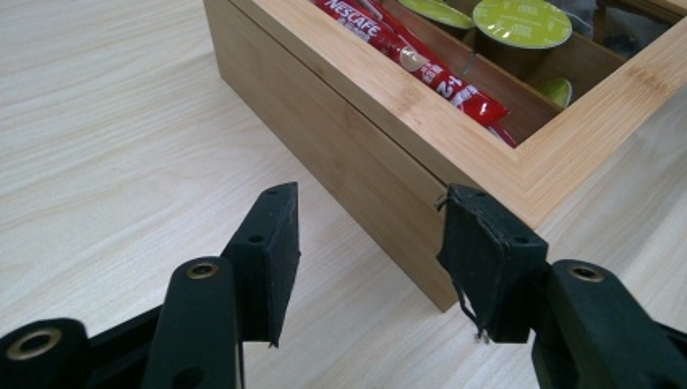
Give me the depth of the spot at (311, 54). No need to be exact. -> 15 cm
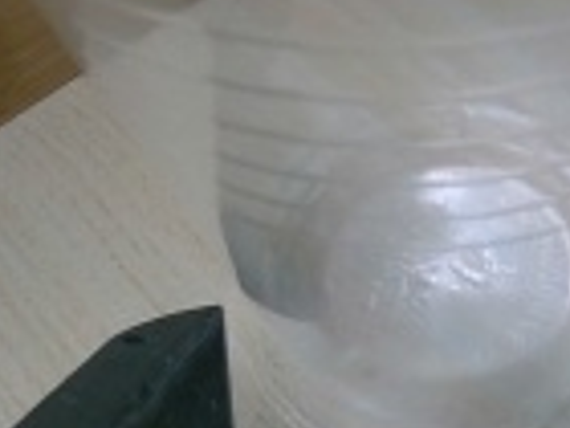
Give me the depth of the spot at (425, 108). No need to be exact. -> 13 cm
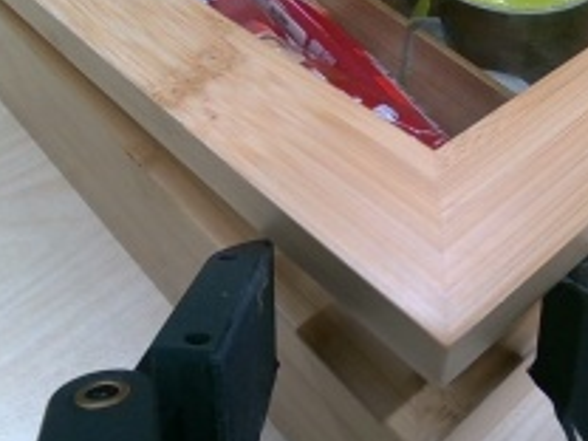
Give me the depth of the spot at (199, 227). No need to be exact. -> 11 cm
